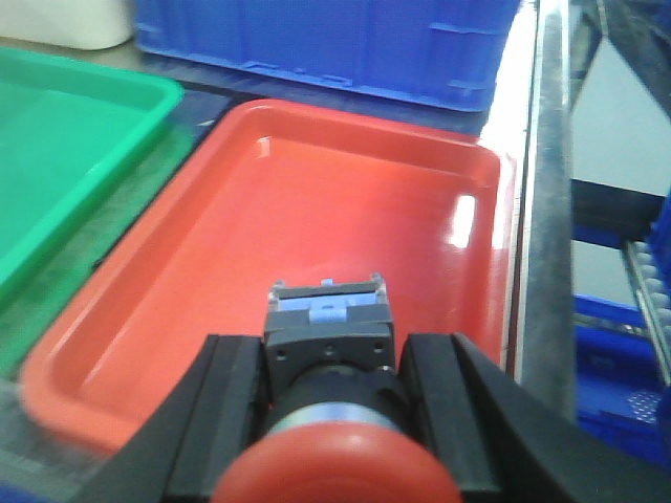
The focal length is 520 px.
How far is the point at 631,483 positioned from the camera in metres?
0.064

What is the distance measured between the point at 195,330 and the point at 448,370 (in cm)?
27.4

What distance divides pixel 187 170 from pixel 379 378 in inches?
13.94

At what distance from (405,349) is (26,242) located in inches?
13.43

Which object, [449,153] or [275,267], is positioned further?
[449,153]

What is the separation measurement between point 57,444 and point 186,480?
0.263 metres

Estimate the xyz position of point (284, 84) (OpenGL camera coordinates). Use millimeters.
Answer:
(-55, 168, -578)

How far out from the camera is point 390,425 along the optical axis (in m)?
0.088

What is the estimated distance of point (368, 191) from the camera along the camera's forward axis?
0.453 meters

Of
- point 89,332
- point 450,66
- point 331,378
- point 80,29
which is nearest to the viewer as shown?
point 331,378

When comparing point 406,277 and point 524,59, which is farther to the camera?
point 524,59

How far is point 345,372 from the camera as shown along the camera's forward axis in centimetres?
10.4

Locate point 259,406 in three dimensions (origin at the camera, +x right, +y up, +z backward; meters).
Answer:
(-0.014, -0.033, -0.099)

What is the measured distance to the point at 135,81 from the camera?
51.6 cm

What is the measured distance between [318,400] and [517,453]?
3.3cm

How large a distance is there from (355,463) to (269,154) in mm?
435

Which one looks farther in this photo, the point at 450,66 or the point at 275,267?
the point at 450,66

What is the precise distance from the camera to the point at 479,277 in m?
0.366

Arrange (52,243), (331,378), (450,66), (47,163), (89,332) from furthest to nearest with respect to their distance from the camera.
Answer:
(450,66), (47,163), (52,243), (89,332), (331,378)

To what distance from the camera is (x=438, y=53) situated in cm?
51.1

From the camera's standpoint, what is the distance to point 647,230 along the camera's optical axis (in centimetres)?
88.1

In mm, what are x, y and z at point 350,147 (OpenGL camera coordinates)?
(16, 82, -486)

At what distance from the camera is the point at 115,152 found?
0.435 meters
